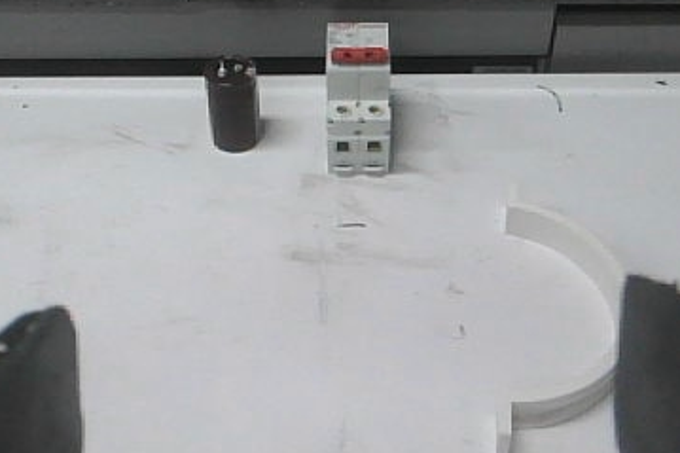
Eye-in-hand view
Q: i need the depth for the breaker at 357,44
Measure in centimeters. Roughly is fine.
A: 51 centimeters
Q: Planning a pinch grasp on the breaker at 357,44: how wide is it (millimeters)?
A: 34 millimeters
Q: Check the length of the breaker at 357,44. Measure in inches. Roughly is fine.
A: 3 inches
